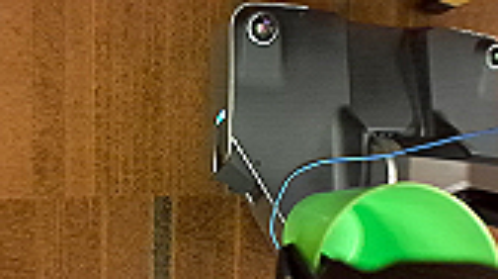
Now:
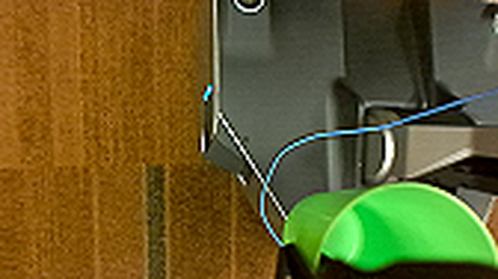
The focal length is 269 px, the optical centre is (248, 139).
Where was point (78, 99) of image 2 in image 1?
[91, 132]
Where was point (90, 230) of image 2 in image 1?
[98, 259]
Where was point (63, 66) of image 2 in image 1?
[78, 101]
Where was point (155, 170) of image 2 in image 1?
[163, 201]
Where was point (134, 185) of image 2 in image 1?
[143, 215]
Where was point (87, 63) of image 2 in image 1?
[101, 98]
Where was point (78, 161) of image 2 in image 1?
[89, 192]
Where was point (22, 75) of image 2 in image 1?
[38, 110]
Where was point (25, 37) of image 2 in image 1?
[42, 73]
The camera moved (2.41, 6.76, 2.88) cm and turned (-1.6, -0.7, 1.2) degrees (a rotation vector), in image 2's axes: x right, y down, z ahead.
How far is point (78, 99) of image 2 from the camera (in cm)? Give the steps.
Match in image 1: (91, 132)
Lens distortion: small
With the camera's turn undone = (91, 132) rotated by (1.6, 0.7, -1.2) degrees = (95, 128)
Disparity in y = 128 - 99 = 29 px
Pixels from centre = 128 - 139 = -11 px
Depth = (focal length * move down - pixels from centre * move ahead) / disparity = (269 * 6.76 - (-11) * 2.88) / 29 = (1818.44 - (-31.68)) / 29 = 1850.12 / 29 = 63.8 cm
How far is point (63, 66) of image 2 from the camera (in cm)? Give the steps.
Match in image 1: (78, 101)
Lens distortion: small
With the camera's turn undone = (78, 101) rotated by (1.6, 0.7, -1.2) degrees = (81, 97)
Disparity in y = 97 - 66 = 31 px
Pixels from centre = 97 - 139 = -42 px
Depth = (focal length * move down - pixels from centre * move ahead) / disparity = (269 * 6.76 - (-42) * 2.88) / 31 = (1818.44 - (-120.96)) / 31 = 1939.4 / 31 = 62.6 cm
